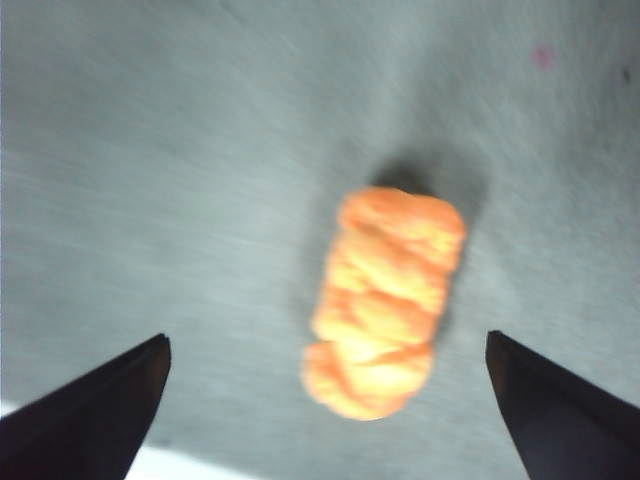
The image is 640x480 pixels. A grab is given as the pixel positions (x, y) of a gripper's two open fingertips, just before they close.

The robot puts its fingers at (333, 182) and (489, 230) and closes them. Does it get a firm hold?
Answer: No

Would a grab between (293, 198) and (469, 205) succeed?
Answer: No

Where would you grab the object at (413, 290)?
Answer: [[310, 273], [457, 312]]

